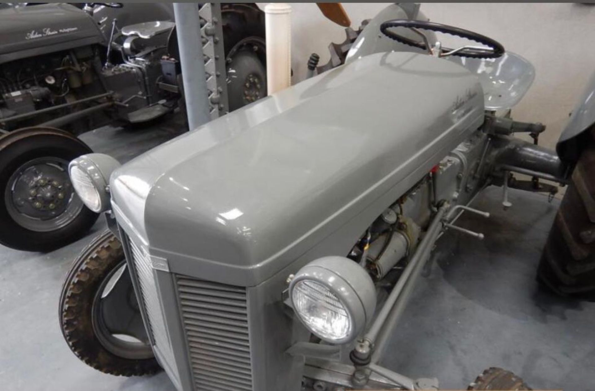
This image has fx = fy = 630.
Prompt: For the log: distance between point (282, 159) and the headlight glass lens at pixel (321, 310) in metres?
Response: ~0.40 metres

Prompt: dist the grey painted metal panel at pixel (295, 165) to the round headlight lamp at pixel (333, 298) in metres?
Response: ~0.37 metres

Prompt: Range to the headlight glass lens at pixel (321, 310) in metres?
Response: ~1.39 metres

